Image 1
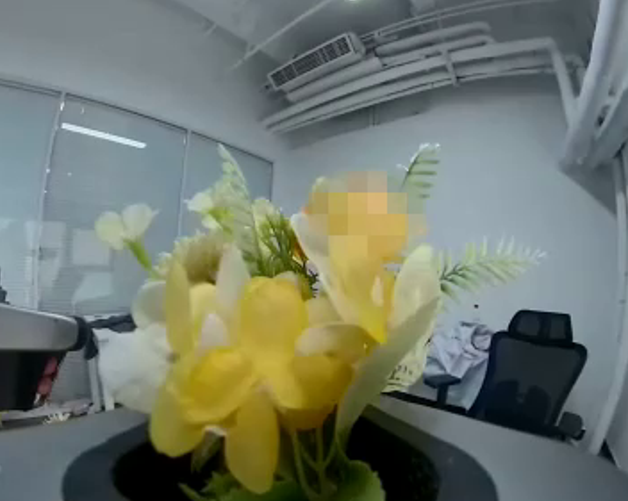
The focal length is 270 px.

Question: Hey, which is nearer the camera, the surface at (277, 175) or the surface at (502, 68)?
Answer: The surface at (502, 68) sits closer.

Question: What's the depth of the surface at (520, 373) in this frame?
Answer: Somewhere near 1.16 m.

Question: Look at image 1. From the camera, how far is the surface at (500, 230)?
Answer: Roughly 1.84 m from the viewpoint.

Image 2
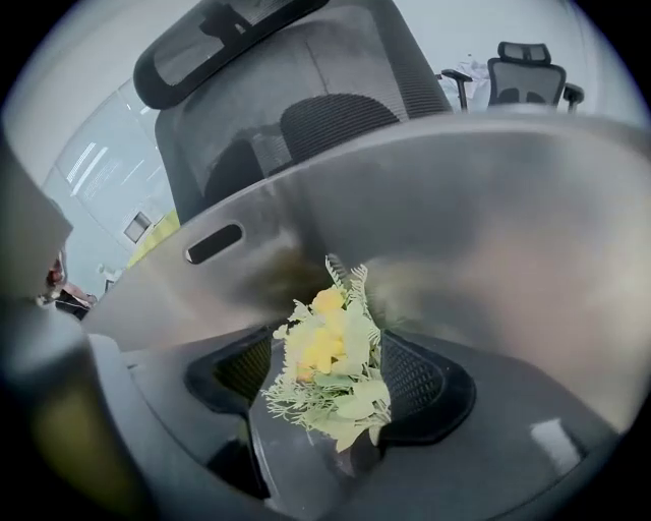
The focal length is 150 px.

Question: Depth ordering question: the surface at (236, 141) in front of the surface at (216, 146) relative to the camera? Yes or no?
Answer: yes

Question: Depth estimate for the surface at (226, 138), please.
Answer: Close to 1.36 m.

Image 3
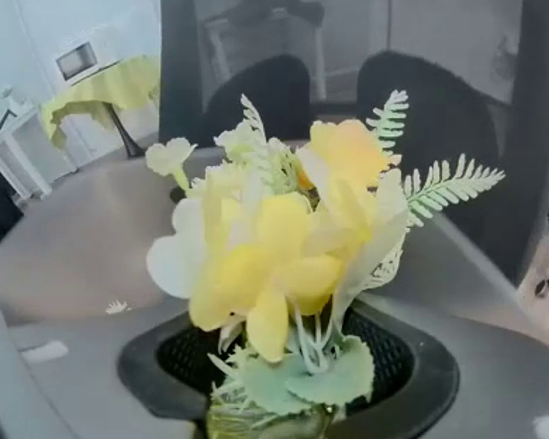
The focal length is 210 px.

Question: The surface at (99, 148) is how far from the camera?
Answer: I'd estimate 1.68 m.

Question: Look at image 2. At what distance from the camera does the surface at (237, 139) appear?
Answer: About 1.16 m.

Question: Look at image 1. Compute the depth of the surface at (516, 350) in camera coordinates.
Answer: Close to 1.24 m.

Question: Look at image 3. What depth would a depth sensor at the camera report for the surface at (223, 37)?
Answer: About 0.19 m from the camera.

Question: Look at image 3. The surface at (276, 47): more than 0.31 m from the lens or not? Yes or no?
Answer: no

